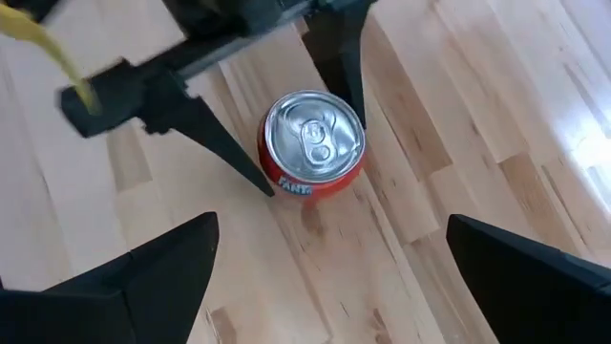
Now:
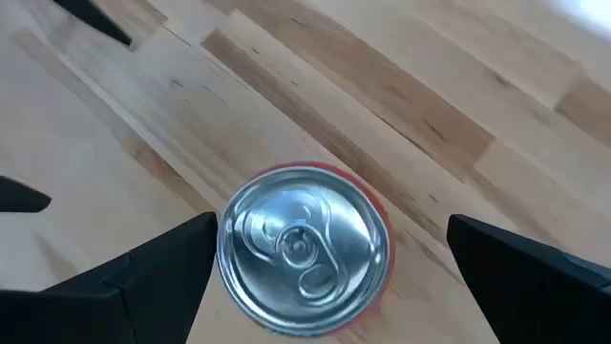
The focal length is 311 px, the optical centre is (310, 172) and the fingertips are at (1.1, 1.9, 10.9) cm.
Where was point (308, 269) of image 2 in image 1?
[317, 145]
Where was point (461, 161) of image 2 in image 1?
[424, 167]
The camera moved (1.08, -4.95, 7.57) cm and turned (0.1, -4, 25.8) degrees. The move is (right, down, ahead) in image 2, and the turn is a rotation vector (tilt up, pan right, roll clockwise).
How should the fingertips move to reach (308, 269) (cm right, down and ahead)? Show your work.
Same point in image 1: (317, 145)
Lens distortion: small
With the camera's turn undone = (317, 145) rotated by (-0.1, 4, -25.8) degrees = (326, 140)
Disparity in y = 140 - 269 = -129 px
Pixels from centre = 140 - 172 = -32 px
Depth = (focal length * move down - pixels from centre * move ahead) / disparity = (311 * (-4.95) - (-32) * 7.57) / (-129) = (-1539.45 - (-242.24)) / (-129) = -1297.21 / (-129) = 10.1 cm
Right of the camera = (x - centre x) * depth / focal length = (308 - 310) * 10.1 / 311 = -0.1 cm
Down from the camera = (y - centre y) * depth / focal length = (269 - 172) * 10.1 / 311 = 3.2 cm
Offset = (right, down, depth) - fingertips = (-0.1, 3.2, 10.1) - (1.1, 1.9, 10.9) = (-1.2, 1.3, -0.8) cm
Between the fingers? yes
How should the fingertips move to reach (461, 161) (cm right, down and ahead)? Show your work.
Same point in image 1: (424, 167)
Lens distortion: small
With the camera's turn undone = (424, 167) rotated by (-0.1, 4, -25.8) degrees = (435, 112)
Disparity in y = 112 - 161 = -49 px
Pixels from centre = 112 - 172 = -60 px
Depth = (focal length * move down - pixels from centre * move ahead) / disparity = (311 * (-4.95) - (-60) * 7.57) / (-49) = (-1539.45 - (-454.2)) / (-49) = -1085.25 / (-49) = 22.1 cm
Right of the camera = (x - centre x) * depth / focal length = (461 - 310) * 22.1 / 311 = 10.7 cm
Down from the camera = (y - centre y) * depth / focal length = (161 - 172) * 22.1 / 311 = -0.8 cm
Offset = (right, down, depth) - fingertips = (10.7, -0.8, 22.1) - (1.1, 1.9, 10.9) = (9.6, -2.7, 11.2) cm
Between the fingers? no
